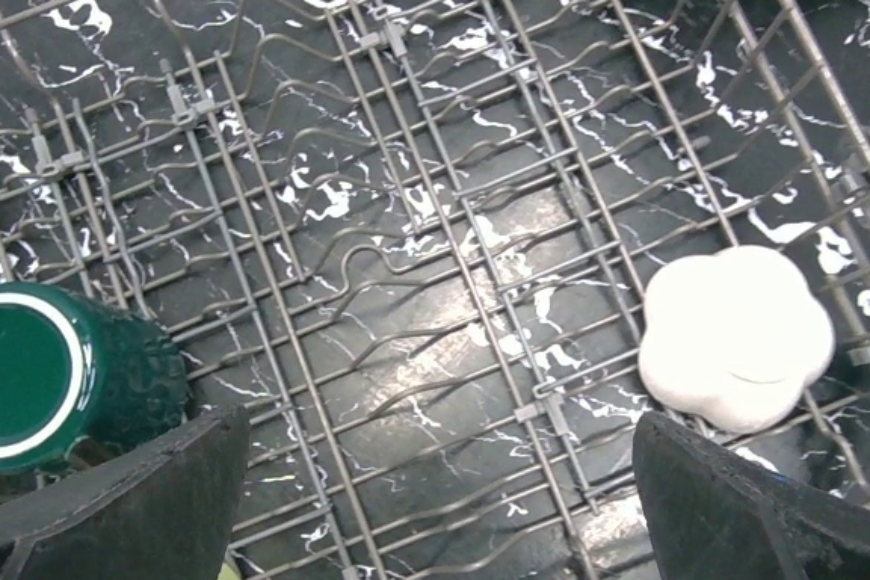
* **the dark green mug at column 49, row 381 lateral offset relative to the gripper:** 163 millimeters left.
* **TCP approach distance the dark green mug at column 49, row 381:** 78 millimeters.
